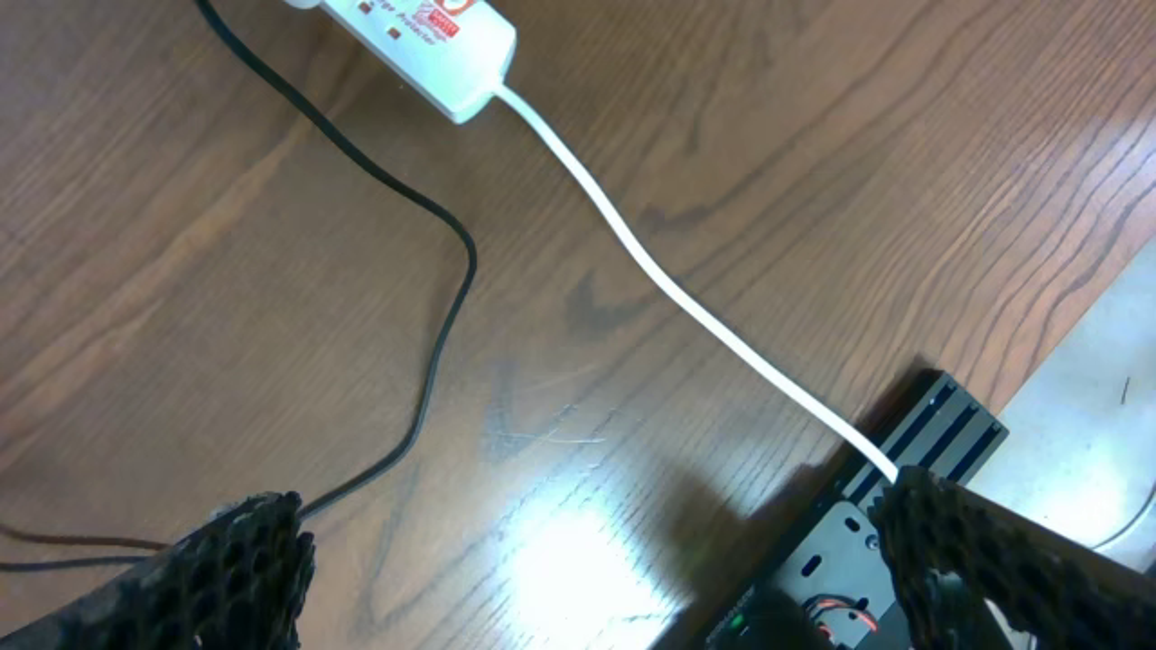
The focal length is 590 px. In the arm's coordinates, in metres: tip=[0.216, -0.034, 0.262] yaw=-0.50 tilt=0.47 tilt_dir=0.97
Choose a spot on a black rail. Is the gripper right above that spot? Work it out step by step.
Black rail: at (931, 434)
Where the gripper would land: (551, 396)
Gap right in the image ≈ 0.240 m
Gap up in the image ≈ -0.022 m
Image right, in the arm's axes = (cos(yaw), sin(yaw)) = (cos(-0.50), sin(-0.50)) = (0.878, -0.479)
Image up, in the arm's axes = (-sin(yaw), cos(yaw)) = (0.479, 0.878)
Move = gap right × image right + gap up × image up = 0.240 × (0.878, -0.479) + (-0.022) × (0.479, 0.878) = (0.200, -0.134) m
Goal = tip + move = (0.216, -0.034) + (0.200, -0.134) = (0.416, -0.168) m
Length of the move = √(0.200² + (-0.134)²) = 0.241 m
Lined up (within 0.02 m)? 0.241 ≥ 0.02, so no
